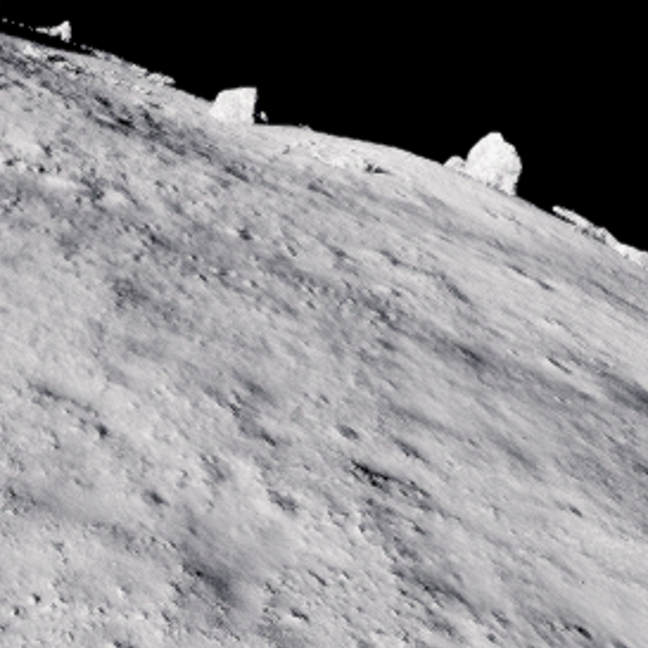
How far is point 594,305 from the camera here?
24766 millimetres

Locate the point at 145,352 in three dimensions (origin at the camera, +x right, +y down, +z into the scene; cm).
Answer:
(-251, 33, 1178)

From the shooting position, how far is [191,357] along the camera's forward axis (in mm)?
12070

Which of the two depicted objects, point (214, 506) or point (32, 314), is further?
point (32, 314)

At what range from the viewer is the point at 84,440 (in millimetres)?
9166

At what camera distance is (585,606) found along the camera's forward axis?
8.55 metres

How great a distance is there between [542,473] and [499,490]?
1186 mm

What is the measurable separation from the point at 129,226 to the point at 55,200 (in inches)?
70.0

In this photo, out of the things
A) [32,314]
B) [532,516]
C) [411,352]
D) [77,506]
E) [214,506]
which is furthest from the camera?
[411,352]

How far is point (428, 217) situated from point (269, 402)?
21.7 m

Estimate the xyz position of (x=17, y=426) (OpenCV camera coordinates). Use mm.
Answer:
(-3241, 1030, 9076)

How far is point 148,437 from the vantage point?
9.58m

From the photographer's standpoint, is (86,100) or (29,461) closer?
(29,461)

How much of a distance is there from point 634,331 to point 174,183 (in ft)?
48.4

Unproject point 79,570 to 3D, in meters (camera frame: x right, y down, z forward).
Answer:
(-2.01, 2.04, 7.19)

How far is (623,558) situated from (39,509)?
22.4 feet

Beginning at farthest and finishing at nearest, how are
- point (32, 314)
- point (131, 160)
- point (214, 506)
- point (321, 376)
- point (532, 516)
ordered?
1. point (131, 160)
2. point (321, 376)
3. point (32, 314)
4. point (532, 516)
5. point (214, 506)

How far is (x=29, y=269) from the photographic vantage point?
1358 centimetres

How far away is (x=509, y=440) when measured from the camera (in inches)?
483

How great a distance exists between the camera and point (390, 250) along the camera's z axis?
23143mm

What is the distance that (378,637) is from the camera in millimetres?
7329

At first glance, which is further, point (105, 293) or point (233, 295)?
point (233, 295)

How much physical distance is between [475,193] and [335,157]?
7.43 meters
